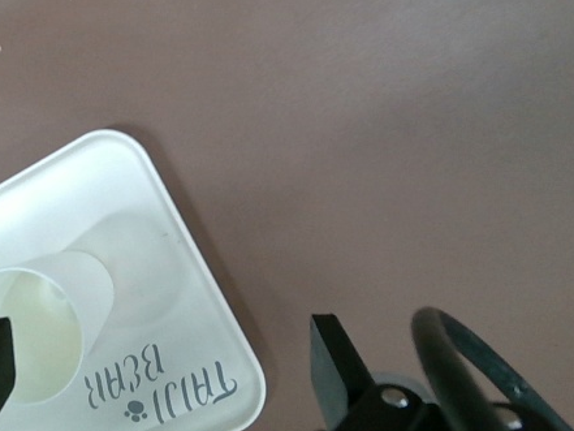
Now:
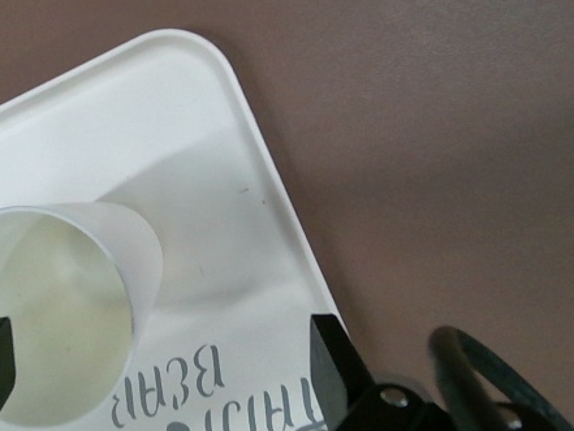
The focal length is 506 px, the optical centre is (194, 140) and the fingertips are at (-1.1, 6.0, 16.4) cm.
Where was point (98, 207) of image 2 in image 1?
[64, 255]
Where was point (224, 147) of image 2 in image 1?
[147, 206]
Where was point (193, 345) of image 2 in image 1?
[140, 345]
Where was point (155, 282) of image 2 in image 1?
[108, 303]
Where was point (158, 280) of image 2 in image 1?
[110, 302]
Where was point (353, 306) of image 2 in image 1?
[245, 307]
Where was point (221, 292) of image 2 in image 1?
[156, 306]
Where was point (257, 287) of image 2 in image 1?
[179, 301]
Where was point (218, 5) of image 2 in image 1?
[135, 108]
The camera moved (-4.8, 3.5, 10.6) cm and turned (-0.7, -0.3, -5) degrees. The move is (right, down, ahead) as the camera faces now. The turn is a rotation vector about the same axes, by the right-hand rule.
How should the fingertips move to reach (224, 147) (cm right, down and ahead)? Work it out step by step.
Same point in image 1: (147, 206)
Lens distortion: small
Without the rotation = (147, 206) rotated by (0.7, 0.3, 5) degrees = (144, 195)
Shift in x = 144 − 224 = -80 px
Pixels from centre = 144 − 194 = -50 px
Depth = (focal length × move right − pixels from centre × move ahead) / shift = (506 × (-4.8) − (-50) × 10.6) / (-80) = (-2428.8 − (-530)) / (-80) = -1898.8 / (-80) = 23.7 cm
Right of the camera = (x − centre x) × depth / focal length = (224 − 194) × 23.7 / 506 = 1.4 cm
Down from the camera = (y − centre y) × depth / focal length = (147 − 140) × 23.7 / 506 = 0.3 cm
Offset = (right, down, depth) − fingertips = (1.4, 0.3, 23.7) − (-1.1, 6.0, 16.4) = (2.5, -5.7, 7.3) cm
If I closed now, would that point be between the fingertips? no
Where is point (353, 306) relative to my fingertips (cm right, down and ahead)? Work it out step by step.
Same point in image 1: (245, 307)
Lens distortion: small
Without the rotation = (245, 307) rotated by (0.7, 0.3, 5) degrees = (233, 304)
Shift in x = 233 − 353 = -120 px
Pixels from centre = 233 − 194 = 39 px
Depth = (focal length × move right − pixels from centre × move ahead) / shift = (506 × (-4.8) − 39 × 10.6) / (-120) = (-2428.8 − 413.4) / (-120) = -2842.2 / (-120) = 23.7 cm
Right of the camera = (x − centre x) × depth / focal length = (353 − 194) × 23.7 / 506 = 7.4 cm
Down from the camera = (y − centre y) × depth / focal length = (306 − 140) × 23.7 / 506 = 7.8 cm
Offset = (right, down, depth) − fingertips = (7.4, 7.8, 23.7) − (-1.1, 6.0, 16.4) = (8.5, 1.8, 7.3) cm
If I closed now, would that point be between the fingertips? no
